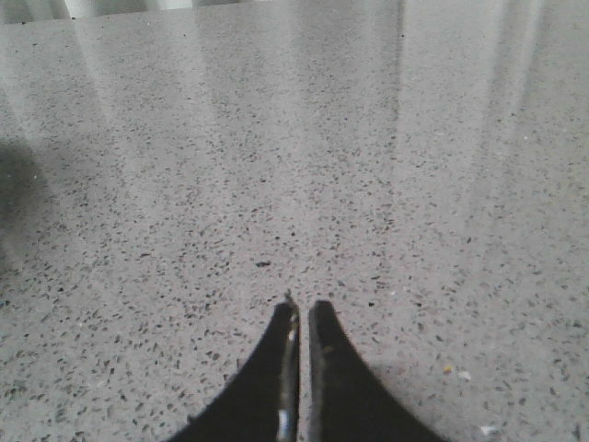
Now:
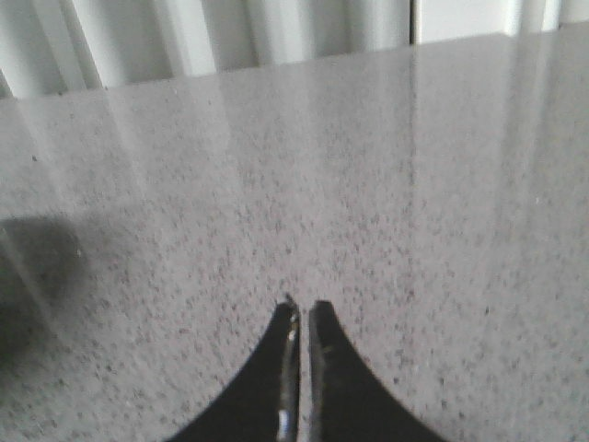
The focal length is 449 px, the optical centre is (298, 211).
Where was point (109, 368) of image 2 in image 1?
[61, 290]
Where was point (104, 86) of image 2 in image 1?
[71, 16]
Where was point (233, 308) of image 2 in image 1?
[200, 234]
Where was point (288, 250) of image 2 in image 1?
[262, 180]
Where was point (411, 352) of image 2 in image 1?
[388, 278]
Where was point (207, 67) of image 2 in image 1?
[183, 3]
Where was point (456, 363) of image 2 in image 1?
[435, 289]
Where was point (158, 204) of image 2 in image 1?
[124, 132]
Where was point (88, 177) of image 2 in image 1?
[49, 103]
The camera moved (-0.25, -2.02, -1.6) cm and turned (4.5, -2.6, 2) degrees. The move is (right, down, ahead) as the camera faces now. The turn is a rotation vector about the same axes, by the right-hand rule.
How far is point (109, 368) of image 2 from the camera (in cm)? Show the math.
Same point in image 1: (61, 290)
Lens distortion: small
Without the rotation = (61, 290) rotated by (-4.5, 2.6, -2) degrees = (86, 333)
Parallax in y = 333 - 368 = -35 px
Pixels from centre = 333 - 211 = 122 px
Depth = (focal length * move down - pixels from centre * move ahead) / parallax = (449 * (-2.02) - 122 * (-1.6)) / (-35) = (-906.98 - (-195.2)) / (-35) = -711.78 / (-35) = 20.3 cm
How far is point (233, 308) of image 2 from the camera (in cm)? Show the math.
Same point in image 1: (200, 234)
Lens distortion: small
Without the rotation = (200, 234) rotated by (-4.5, 2.6, -2) degrees = (222, 272)
Parallax in y = 272 - 308 = -36 px
Pixels from centre = 272 - 211 = 61 px
Depth = (focal length * move down - pixels from centre * move ahead) / parallax = (449 * (-2.02) - 61 * (-1.6)) / (-36) = (-906.98 - (-97.6)) / (-36) = -809.38 / (-36) = 22.5 cm
